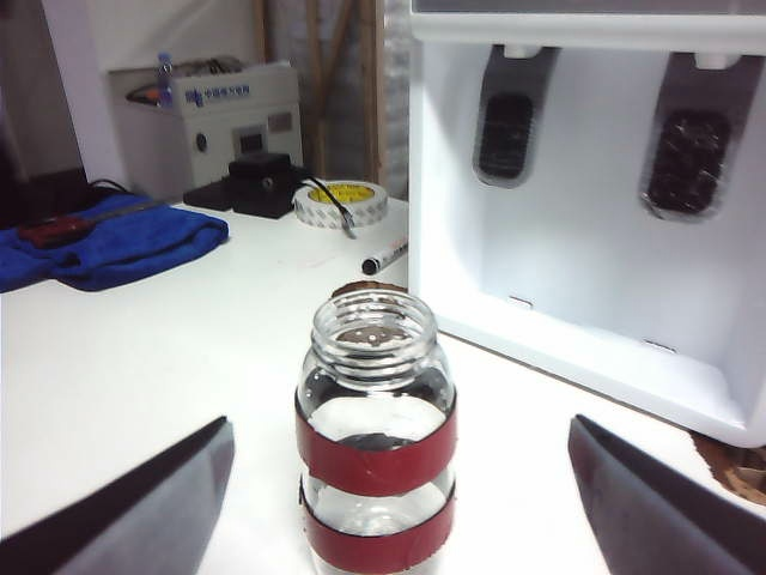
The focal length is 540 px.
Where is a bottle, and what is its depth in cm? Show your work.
Position in the image: (376, 392)
Endpoints: (297, 432), (455, 432)
Size in the image = 455 − 297 = 158 px
Real size ≈ 5.8 cm
Depth = focal length × real size / size in the image = 540 × 5.8 / 158 = 19.8 cm
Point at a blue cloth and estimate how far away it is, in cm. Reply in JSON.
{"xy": [134, 246], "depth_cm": 51.9}
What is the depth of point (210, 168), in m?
1.847
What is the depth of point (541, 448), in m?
0.316
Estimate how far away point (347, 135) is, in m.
2.334
